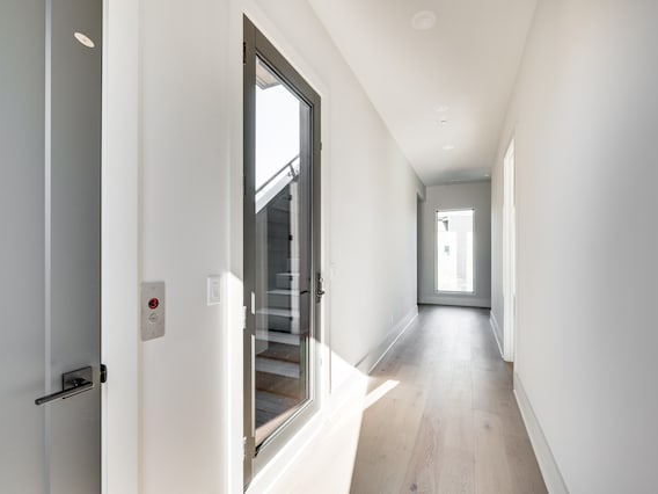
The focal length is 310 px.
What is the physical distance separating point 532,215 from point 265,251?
1898 mm

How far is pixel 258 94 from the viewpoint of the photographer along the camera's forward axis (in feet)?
5.61

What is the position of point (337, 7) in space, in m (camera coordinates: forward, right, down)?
(2.14, 0.06, -1.65)

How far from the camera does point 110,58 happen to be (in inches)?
37.5

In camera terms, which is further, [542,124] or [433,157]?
[433,157]

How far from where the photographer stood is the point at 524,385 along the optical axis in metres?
2.51

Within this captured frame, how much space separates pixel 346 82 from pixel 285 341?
2.31m

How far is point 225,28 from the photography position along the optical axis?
1388 millimetres

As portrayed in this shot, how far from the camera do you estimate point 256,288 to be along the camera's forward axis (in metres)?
1.65

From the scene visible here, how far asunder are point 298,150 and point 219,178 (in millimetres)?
921

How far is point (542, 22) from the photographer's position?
196 cm

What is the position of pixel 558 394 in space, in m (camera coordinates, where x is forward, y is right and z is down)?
(1.62, 1.21, 0.77)

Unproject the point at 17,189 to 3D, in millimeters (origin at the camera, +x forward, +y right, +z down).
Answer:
(769, -765, -141)

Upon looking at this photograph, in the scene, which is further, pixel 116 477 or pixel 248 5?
pixel 248 5

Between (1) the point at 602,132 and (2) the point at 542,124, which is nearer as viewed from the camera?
(1) the point at 602,132

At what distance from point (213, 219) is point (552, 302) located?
1.86 metres

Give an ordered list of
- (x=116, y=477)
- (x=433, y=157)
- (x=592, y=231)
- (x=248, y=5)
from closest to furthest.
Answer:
(x=116, y=477), (x=592, y=231), (x=248, y=5), (x=433, y=157)

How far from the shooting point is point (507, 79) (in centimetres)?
303

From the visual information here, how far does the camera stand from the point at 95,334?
926 millimetres

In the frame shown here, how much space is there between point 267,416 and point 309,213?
1.33 m

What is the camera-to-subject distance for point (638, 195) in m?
0.88

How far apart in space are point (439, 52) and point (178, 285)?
274 cm

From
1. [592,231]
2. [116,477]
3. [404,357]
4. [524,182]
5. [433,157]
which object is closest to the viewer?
[116,477]
